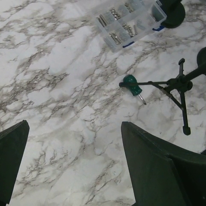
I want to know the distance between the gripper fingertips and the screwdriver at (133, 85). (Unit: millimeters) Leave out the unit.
341
